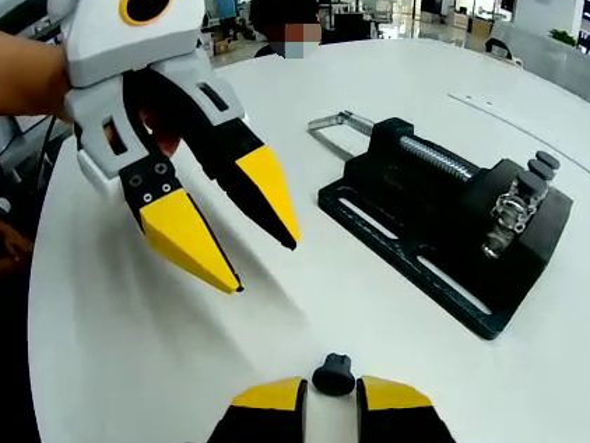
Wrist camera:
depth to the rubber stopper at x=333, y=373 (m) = 0.117
